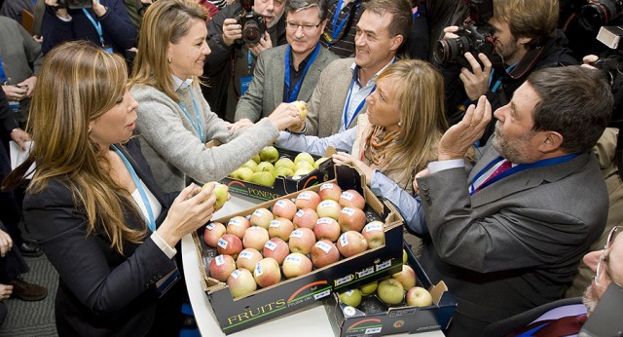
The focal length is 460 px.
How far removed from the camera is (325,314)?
5.56 ft

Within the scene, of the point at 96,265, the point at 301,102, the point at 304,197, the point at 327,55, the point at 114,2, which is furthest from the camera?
the point at 114,2

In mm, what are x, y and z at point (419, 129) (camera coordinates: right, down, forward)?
(527, -193, 2232)

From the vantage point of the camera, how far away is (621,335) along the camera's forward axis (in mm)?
1094

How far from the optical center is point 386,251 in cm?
163

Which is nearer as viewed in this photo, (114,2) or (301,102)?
(301,102)

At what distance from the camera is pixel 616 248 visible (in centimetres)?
138

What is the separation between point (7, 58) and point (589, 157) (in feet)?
13.5

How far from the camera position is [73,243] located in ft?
5.08

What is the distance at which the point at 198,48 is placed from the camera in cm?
236

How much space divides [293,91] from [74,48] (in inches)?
66.6

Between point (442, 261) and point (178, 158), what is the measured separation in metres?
1.30

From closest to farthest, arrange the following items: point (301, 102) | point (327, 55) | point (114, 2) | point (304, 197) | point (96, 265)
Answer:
1. point (96, 265)
2. point (304, 197)
3. point (301, 102)
4. point (327, 55)
5. point (114, 2)

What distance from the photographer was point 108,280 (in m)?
1.60

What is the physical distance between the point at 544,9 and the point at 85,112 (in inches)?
97.2

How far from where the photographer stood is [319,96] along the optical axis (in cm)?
294

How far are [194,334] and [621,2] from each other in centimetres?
300

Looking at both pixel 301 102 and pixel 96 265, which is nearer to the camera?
pixel 96 265

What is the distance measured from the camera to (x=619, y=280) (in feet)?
4.40

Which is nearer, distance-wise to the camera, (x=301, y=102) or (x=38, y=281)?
(x=301, y=102)

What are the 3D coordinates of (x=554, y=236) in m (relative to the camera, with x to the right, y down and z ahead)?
(0.88, 0.25, 1.65)

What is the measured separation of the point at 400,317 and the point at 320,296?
285mm

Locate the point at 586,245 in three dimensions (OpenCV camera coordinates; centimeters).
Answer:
(105, 30, 174)
